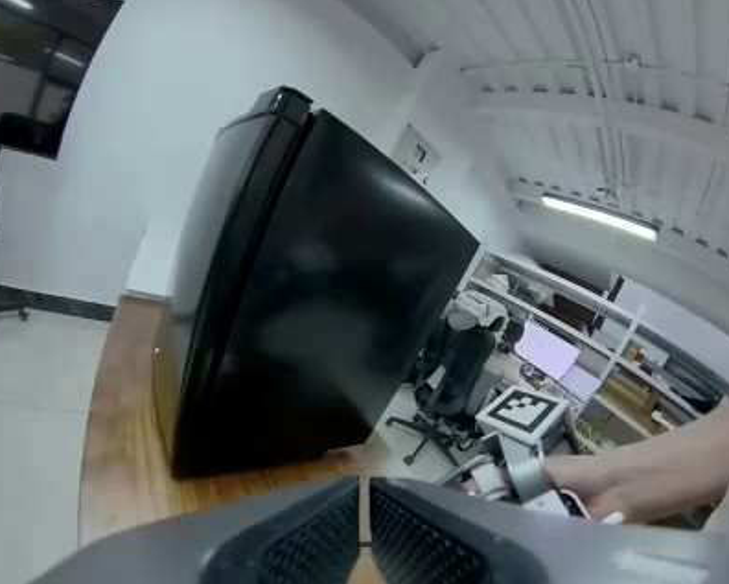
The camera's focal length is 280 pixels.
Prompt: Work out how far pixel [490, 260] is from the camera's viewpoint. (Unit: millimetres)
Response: Roughly 3661 mm.

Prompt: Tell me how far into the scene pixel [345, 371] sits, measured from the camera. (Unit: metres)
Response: About 0.395 m from the camera.

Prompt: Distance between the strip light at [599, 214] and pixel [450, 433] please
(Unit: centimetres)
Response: I'd say 245.6 cm.

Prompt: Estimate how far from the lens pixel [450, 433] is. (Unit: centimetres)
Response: Approximately 203.5 cm.

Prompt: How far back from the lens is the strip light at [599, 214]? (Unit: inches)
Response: Estimated at 86.3 in.

